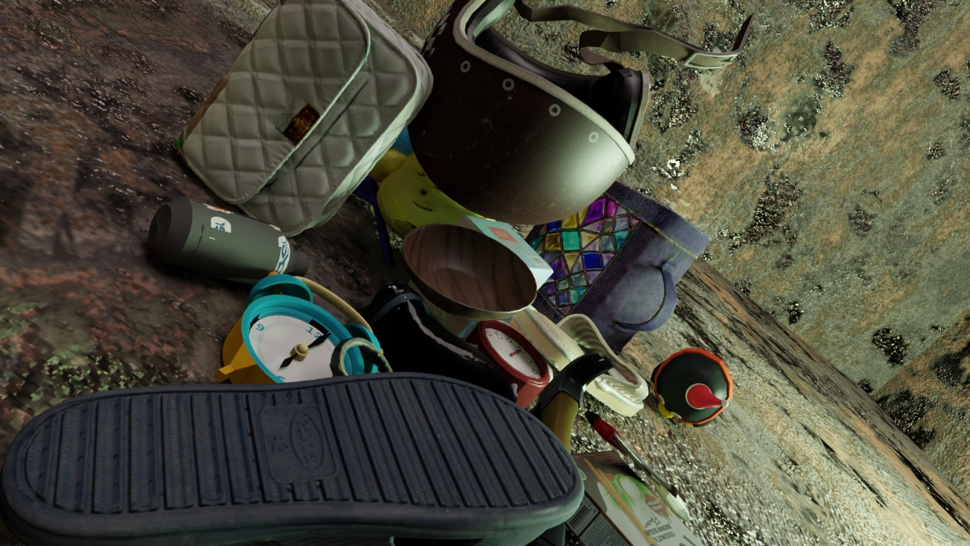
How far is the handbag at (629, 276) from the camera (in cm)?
88.2
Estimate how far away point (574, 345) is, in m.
0.699
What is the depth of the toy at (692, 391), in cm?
88.0
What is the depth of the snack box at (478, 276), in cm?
69.0
